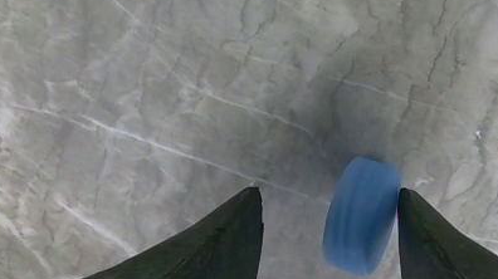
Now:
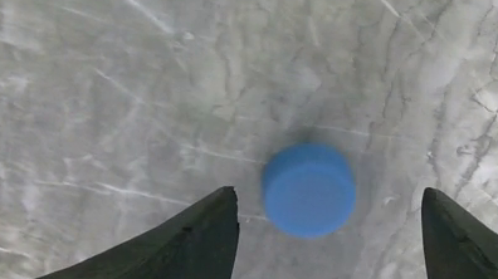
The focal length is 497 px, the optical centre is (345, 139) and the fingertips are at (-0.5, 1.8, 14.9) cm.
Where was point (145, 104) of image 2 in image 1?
[143, 27]
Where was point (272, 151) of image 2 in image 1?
[289, 105]
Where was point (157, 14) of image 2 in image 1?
out of view
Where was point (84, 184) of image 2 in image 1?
[67, 114]
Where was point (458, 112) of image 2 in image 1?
out of view
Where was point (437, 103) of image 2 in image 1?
[496, 72]
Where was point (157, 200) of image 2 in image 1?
[149, 145]
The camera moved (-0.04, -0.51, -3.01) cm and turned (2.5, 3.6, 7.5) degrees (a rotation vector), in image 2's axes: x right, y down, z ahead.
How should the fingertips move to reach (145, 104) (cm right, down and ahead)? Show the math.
Match in image 1: (143, 27)
Lens distortion: small
With the camera's turn undone = (143, 27) rotated by (-2.5, -3.6, -7.5) degrees = (96, 76)
Disparity in x = 96 − 145 = -49 px
Pixels from centre = 96 − 345 = -249 px
Depth = (focal length × move right − pixels from centre × move ahead) ÷ disparity = (497 × (-0.04) − (-249) × (-3.01)) ÷ (-49) = (-19.88 − 749.49) ÷ (-49) = -769.37 ÷ (-49) = 15.7 cm
Right of the camera = (x − centre x) × depth ÷ focal length = (145 − 345) × 15.7 ÷ 497 = -6.3 cm
Down from the camera = (y − centre y) × depth ÷ focal length = (104 − 139) × 15.7 ÷ 497 = -1.1 cm
From the fingertips = (right, down, depth) − fingertips = (-6.3, -1.1, 15.7) − (-0.5, 1.8, 14.9) = (-5.8, -2.9, 0.8) cm
Between the fingers? no
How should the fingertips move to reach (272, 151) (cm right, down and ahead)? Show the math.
Match in image 1: (289, 105)
Lens distortion: small
With the camera's turn undone = (289, 105) rotated by (-2.5, -3.6, -7.5) degrees = (255, 136)
Disparity in x = 255 − 272 = -17 px
Pixels from centre = 255 − 345 = -90 px
Depth = (focal length × move right − pixels from centre × move ahead) ÷ disparity = (497 × (-0.04) − (-90) × (-3.01)) ÷ (-17) = (-19.88 − 270.9) ÷ (-17) = -290.78 ÷ (-17) = 17.1 cm
Right of the camera = (x − centre x) × depth ÷ focal length = (272 − 345) × 17.1 ÷ 497 = -2.5 cm
Down from the camera = (y − centre y) × depth ÷ focal length = (151 − 139) × 17.1 ÷ 497 = 0.4 cm
From the fingertips = (right, down, depth) − fingertips = (-2.5, 0.4, 17.1) − (-0.5, 1.8, 14.9) = (-2.0, -1.4, 2.2) cm
Between the fingers? no
